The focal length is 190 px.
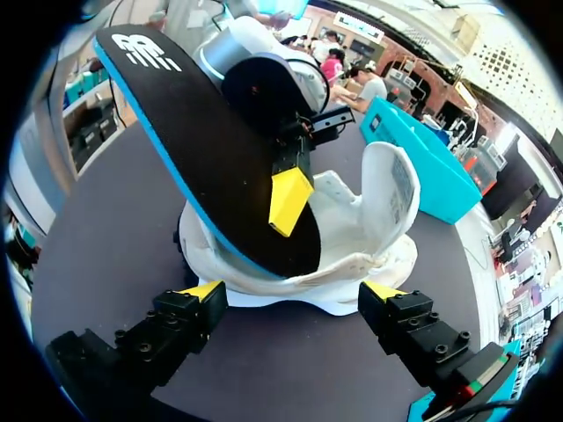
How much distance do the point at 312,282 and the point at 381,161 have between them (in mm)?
101

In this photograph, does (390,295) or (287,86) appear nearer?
(390,295)

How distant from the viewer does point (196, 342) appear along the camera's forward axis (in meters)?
0.06

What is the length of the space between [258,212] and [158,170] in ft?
0.83

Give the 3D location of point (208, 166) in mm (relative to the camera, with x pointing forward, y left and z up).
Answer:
(76, 39, 22)

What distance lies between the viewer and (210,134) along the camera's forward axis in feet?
0.27

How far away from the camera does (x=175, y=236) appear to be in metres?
0.19

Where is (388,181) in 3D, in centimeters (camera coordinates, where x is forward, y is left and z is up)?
(12.2, -7.0, 2.6)

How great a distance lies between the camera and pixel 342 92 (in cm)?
160.7

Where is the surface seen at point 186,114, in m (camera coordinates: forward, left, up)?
(0.067, 0.050, 0.048)

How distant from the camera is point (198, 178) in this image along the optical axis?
2.71 inches

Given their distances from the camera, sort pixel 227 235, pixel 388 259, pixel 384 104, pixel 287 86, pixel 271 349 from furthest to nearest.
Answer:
pixel 384 104
pixel 388 259
pixel 271 349
pixel 287 86
pixel 227 235

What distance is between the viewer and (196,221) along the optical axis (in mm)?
100

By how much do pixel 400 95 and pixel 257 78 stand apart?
5.58 meters

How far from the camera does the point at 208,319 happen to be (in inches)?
3.05

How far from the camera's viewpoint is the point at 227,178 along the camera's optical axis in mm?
86

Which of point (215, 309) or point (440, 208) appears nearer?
point (215, 309)

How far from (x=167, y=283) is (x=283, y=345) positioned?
0.14 m

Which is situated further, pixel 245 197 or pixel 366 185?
pixel 366 185

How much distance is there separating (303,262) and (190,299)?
8.5 centimetres

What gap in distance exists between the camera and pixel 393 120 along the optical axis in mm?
378

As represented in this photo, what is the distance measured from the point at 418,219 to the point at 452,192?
0.12m

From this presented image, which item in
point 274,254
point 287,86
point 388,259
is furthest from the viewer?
point 388,259
